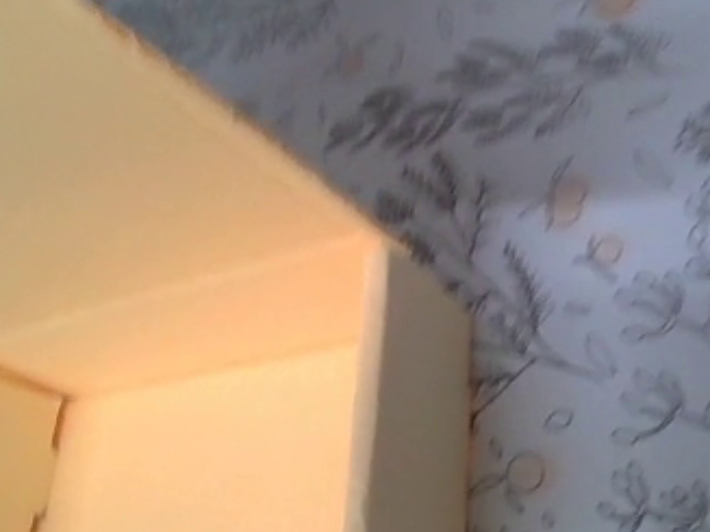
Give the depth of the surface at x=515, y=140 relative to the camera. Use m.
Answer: 0.225 m
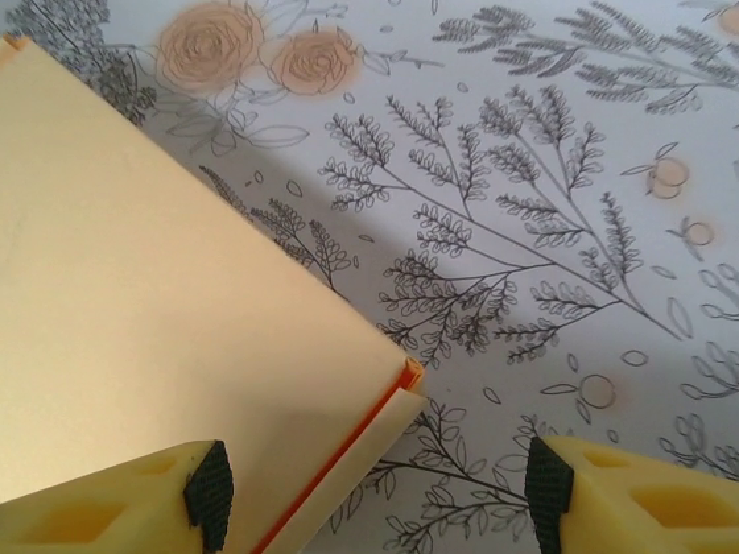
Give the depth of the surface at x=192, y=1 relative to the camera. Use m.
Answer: 0.193 m
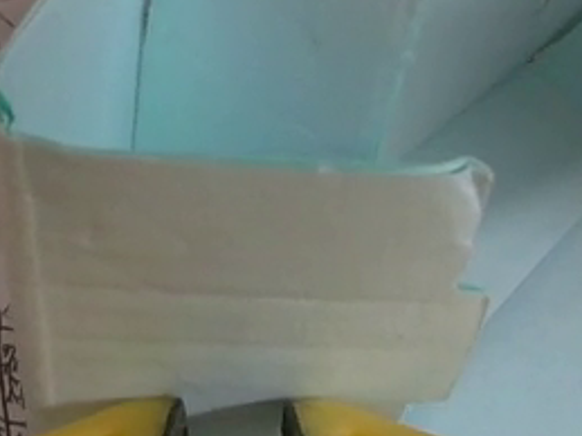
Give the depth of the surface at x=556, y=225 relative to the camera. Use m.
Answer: 0.224 m
